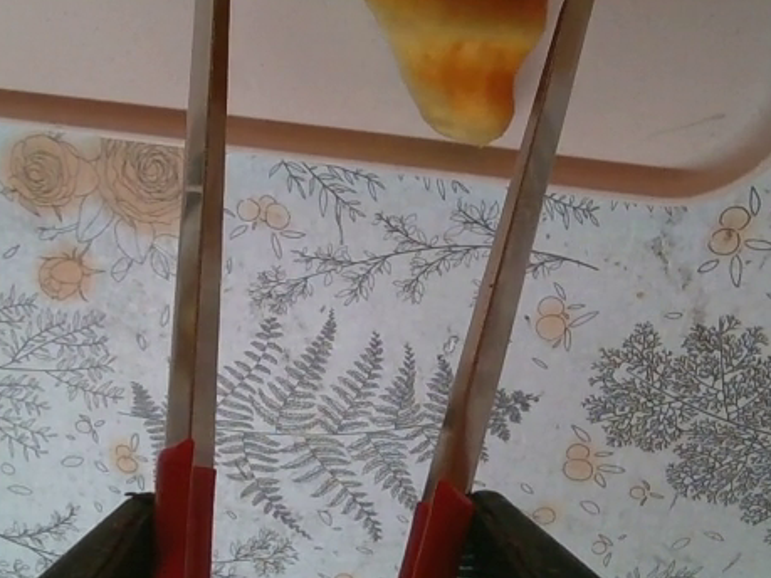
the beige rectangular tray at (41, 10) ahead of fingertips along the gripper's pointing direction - 17 centimeters
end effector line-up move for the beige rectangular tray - left by 9 centimeters; up by 6 centimeters
